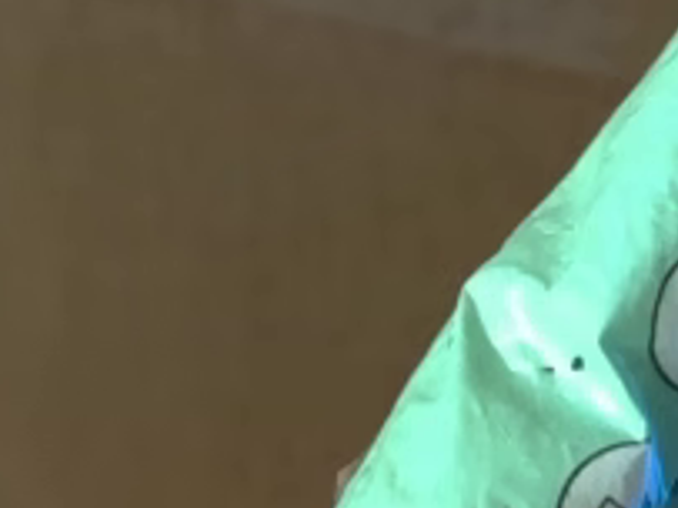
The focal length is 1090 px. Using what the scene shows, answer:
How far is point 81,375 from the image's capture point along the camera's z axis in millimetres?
294

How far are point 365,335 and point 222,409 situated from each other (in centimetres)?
4.9

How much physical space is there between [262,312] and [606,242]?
7.92 inches

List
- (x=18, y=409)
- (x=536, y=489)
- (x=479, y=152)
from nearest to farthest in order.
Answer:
(x=536, y=489), (x=479, y=152), (x=18, y=409)

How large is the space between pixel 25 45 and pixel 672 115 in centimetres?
17.3

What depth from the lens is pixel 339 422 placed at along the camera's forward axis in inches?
11.95

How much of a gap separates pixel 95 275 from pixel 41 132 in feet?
0.139

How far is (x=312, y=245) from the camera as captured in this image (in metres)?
0.262

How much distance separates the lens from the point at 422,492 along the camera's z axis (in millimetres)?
77

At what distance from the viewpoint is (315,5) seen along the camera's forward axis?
219mm

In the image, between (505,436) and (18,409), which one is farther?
(18,409)

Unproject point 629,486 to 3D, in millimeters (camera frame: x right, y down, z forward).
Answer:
(20, 16, 73)

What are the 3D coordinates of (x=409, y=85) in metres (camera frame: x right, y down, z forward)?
(0.015, -0.036, 0.231)

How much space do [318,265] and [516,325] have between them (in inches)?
7.38

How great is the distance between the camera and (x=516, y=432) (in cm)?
7.6

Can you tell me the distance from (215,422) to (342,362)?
0.141 feet

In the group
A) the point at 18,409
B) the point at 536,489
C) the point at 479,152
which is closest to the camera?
the point at 536,489

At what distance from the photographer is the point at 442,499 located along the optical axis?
0.076 m

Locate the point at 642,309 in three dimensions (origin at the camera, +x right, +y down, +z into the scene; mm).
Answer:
(22, 4, 77)

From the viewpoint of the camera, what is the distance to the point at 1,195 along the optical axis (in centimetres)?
25.4

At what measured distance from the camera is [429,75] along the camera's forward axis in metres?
0.229

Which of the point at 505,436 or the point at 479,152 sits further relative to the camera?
the point at 479,152
